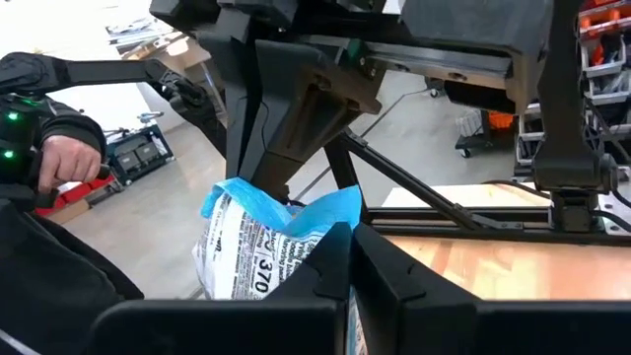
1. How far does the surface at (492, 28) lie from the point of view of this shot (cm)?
8 cm
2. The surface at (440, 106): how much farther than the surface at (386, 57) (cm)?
364 cm
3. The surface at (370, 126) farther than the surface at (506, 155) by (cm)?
174 cm
